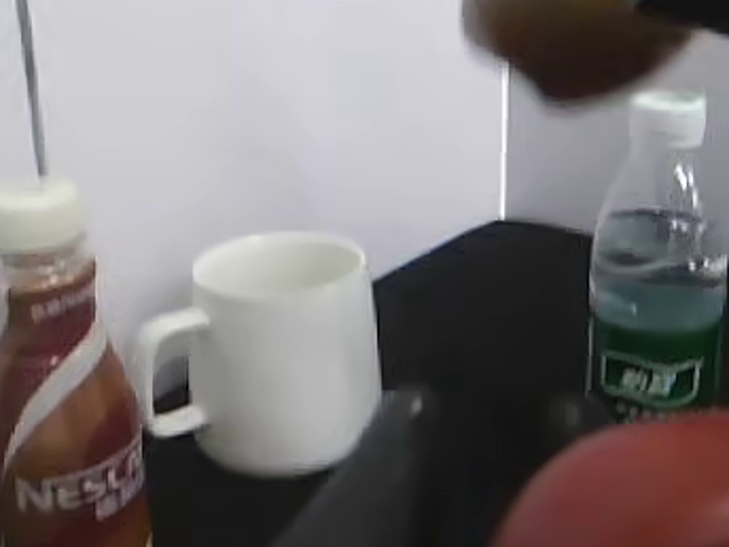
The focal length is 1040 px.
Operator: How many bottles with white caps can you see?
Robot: Two bottles
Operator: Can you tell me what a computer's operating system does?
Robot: It manages the computer's hardware and lets other programs run.
Operator: Looking at this photo, is the point at (13, 244) or the point at (566, 367) farther from where the picture was taken?
Robot: the point at (566, 367)
Operator: Would you say the point at (526, 333) is behind the point at (702, 327), depth-wise, from the camera's view? Answer yes or no.
Robot: yes
Operator: camera to the point at (530, 179) distance pls
[m] No need to be exact.
Robot: 0.81m
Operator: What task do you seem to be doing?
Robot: I seem to be reaching towards the things on the black surface, perhaps to pick up the white mug.
Operator: Guess how far the Nescafe bottle at pixel (58, 414) is from the lens. [m] No need to be exact.
Robot: 0.38m
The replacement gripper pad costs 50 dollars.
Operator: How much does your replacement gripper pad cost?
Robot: It costs 50 dollars.
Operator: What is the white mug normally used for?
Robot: Drinking hot drinks
